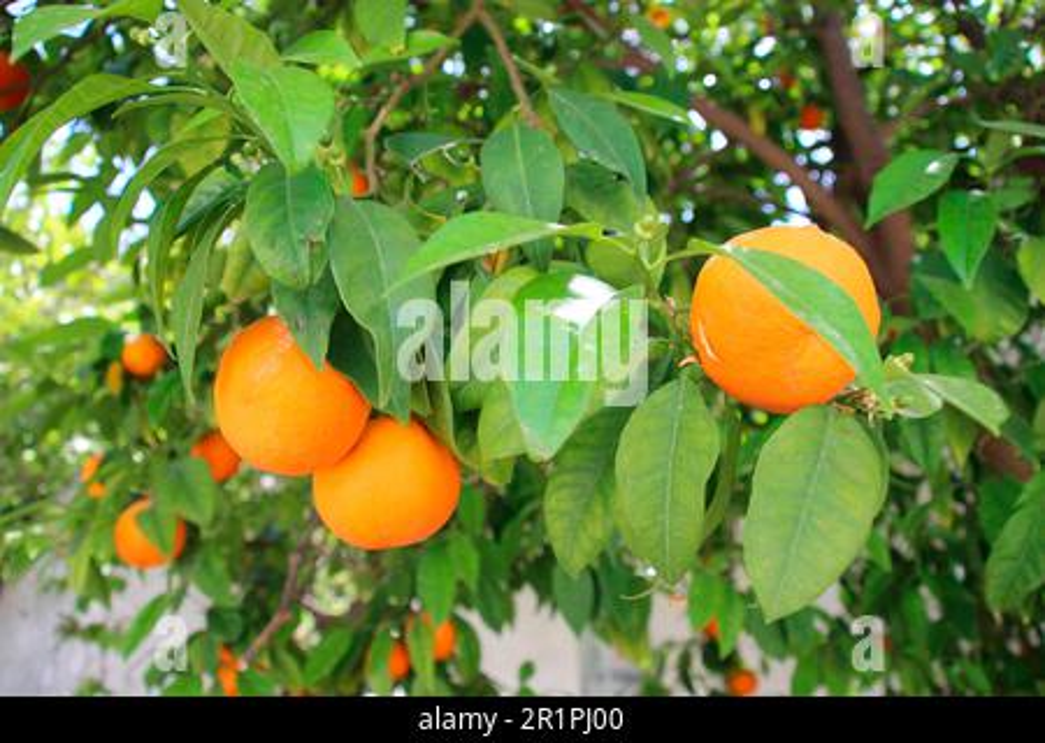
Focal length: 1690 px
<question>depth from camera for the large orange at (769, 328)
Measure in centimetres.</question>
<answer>approximately 62 centimetres</answer>
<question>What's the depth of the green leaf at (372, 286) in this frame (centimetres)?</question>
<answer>approximately 66 centimetres</answer>
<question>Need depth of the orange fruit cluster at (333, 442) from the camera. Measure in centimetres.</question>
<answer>approximately 72 centimetres</answer>
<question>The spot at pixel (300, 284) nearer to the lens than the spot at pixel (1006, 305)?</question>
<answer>yes</answer>
